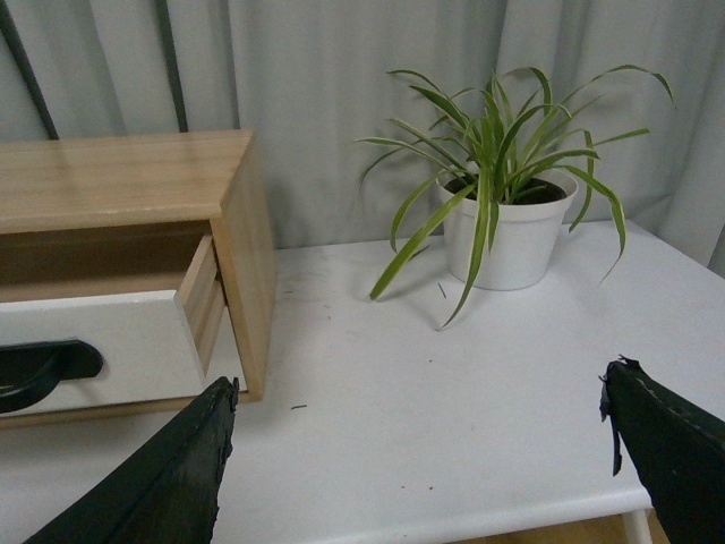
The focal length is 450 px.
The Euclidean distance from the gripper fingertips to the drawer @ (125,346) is 0.23 m.
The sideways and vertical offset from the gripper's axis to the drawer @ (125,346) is 0.15 m to the left and 0.10 m down.
